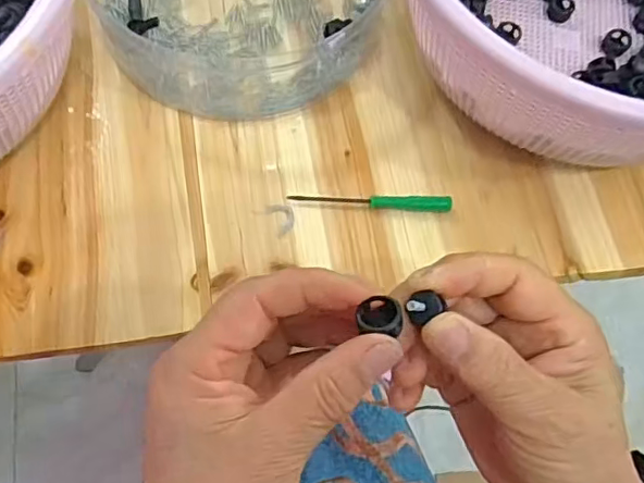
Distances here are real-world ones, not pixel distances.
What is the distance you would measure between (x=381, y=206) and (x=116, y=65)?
19.9 centimetres

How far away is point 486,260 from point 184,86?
250 millimetres

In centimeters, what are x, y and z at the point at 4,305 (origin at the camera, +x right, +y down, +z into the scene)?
(-18.1, 3.6, 33.4)

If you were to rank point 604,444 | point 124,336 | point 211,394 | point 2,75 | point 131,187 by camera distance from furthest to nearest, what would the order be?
1. point 131,187
2. point 124,336
3. point 2,75
4. point 604,444
5. point 211,394

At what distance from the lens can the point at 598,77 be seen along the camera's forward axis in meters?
0.415

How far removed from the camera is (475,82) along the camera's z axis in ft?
1.178

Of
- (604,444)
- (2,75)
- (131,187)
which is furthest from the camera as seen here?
(131,187)

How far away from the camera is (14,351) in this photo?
0.324m

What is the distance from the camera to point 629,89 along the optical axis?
0.403 m

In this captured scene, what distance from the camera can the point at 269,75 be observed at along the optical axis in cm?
40.8

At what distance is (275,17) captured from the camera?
42.9 centimetres

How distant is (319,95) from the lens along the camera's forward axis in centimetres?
40.8

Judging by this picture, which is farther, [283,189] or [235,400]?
[283,189]

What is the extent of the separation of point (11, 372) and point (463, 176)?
37.29 inches

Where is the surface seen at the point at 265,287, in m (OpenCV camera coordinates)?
(-0.021, 0.017, 0.219)

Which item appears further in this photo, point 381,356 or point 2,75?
point 2,75

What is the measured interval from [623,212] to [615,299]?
97.0 cm

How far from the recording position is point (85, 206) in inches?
14.33

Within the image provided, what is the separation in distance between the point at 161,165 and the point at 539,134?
0.741 ft

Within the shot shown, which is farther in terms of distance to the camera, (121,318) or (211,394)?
(121,318)

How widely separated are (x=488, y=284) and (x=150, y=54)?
28.2 centimetres

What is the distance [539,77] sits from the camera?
0.299m

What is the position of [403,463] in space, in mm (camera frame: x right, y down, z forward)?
(73, 201, 542)
